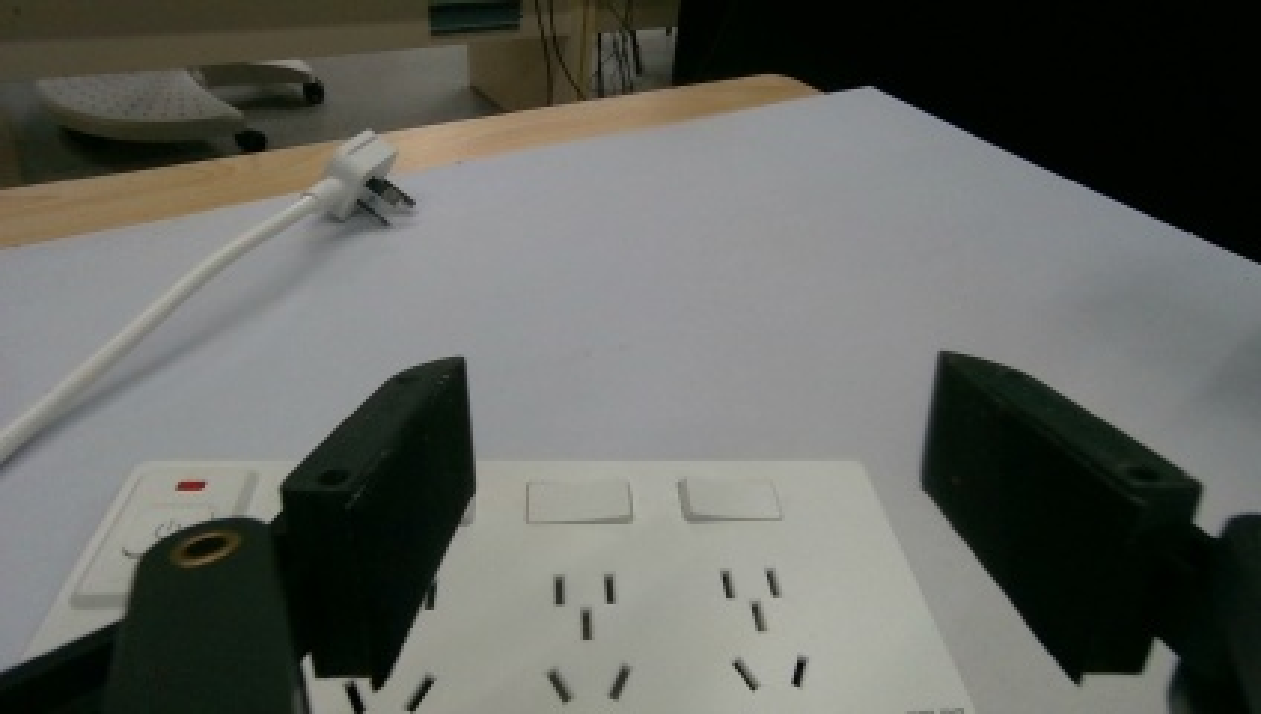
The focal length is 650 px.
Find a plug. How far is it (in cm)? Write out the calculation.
Pixel: (355, 185)
Edges: (339, 218), (394, 156)
Apparent span = √((394 - 339)² + (218 - 156)²) = 83 px
Actual span ≈ 4.1 cm
Distance from the camera = focal length · actual span / apparent span = 650 · 4.1 / 83 = 32.1 cm
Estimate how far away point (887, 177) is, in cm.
43.2
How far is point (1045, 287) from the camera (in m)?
0.351
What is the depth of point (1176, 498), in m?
0.064
